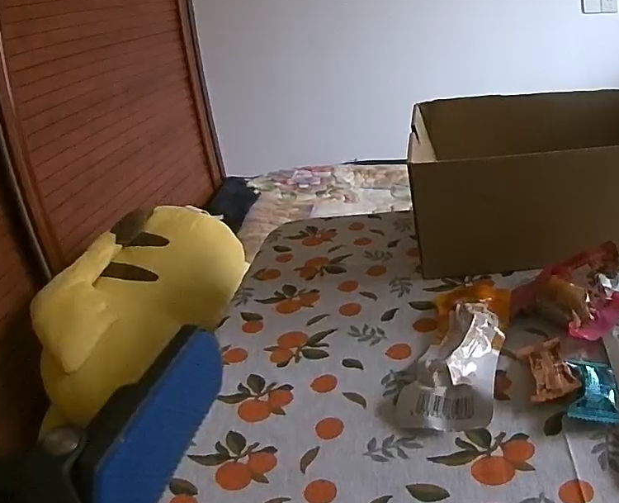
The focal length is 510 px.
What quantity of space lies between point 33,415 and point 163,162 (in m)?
0.650

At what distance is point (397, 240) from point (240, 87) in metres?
1.936

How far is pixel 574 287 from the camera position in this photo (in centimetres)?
36.8

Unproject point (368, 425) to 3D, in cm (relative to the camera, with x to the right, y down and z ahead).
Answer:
(3.6, 12.3, 34.2)

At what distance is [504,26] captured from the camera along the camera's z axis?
1913mm

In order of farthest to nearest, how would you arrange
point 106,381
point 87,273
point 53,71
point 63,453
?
1. point 53,71
2. point 87,273
3. point 106,381
4. point 63,453

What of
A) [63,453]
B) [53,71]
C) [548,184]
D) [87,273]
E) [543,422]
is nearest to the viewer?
[63,453]

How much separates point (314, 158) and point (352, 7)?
28.82 inches

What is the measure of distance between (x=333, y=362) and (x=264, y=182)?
1121 mm

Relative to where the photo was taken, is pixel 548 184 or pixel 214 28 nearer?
pixel 548 184

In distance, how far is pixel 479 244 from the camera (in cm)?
45.8

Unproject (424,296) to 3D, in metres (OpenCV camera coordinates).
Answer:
(0.107, 0.043, 0.468)

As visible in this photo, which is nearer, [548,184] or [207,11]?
[548,184]

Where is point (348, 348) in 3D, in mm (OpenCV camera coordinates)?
(31, 82, 424)

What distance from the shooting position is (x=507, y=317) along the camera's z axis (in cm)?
39.8

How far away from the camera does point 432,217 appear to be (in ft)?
1.488

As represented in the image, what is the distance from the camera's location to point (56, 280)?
661mm

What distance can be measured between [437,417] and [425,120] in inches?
16.78

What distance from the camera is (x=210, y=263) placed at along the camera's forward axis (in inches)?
29.00

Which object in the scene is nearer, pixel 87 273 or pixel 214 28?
pixel 87 273

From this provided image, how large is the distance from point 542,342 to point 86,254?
2.021ft

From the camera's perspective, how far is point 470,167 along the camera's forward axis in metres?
0.420

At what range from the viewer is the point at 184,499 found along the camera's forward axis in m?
0.310
